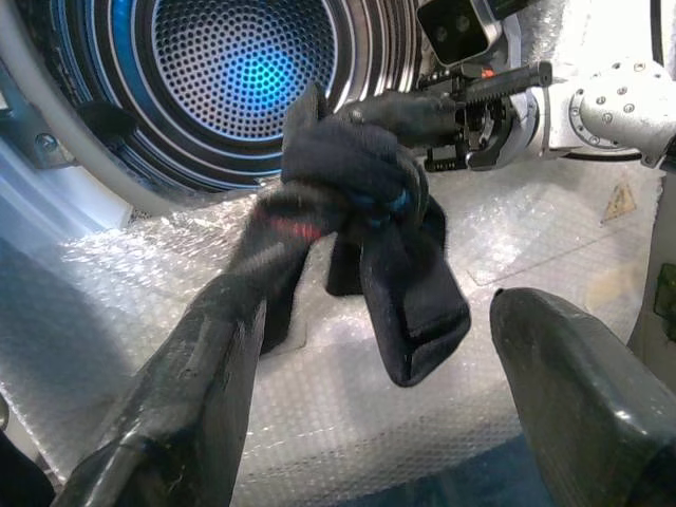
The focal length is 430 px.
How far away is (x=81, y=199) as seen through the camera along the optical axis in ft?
0.895

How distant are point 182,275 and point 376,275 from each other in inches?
6.25

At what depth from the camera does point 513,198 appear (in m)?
0.337

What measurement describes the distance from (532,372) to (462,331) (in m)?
0.111

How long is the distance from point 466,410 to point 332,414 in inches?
5.01

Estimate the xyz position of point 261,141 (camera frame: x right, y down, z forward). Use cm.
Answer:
(-15.4, -21.9, 80.5)

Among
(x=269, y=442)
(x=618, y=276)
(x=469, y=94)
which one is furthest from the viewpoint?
(x=618, y=276)

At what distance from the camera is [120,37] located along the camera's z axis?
0.695m

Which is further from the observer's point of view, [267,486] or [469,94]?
[267,486]

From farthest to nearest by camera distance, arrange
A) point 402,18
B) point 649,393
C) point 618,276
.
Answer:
point 402,18 > point 618,276 > point 649,393

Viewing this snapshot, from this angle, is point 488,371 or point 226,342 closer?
point 226,342

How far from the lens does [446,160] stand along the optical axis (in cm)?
26.0

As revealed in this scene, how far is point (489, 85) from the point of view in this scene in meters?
0.221

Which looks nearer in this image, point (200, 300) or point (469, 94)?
point (200, 300)

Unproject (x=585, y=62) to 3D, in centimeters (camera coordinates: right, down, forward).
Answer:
(18.6, -14.8, 32.1)

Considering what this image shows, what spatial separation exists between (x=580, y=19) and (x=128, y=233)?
14.07 inches

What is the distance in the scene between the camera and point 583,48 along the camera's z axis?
0.318 metres

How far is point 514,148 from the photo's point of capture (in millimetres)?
262

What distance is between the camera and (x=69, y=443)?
0.986 feet

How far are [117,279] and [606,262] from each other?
15.91 inches

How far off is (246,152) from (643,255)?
0.641 meters

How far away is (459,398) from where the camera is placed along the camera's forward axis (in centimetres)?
37.3

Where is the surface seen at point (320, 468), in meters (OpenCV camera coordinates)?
(-0.018, 0.177, 0.353)
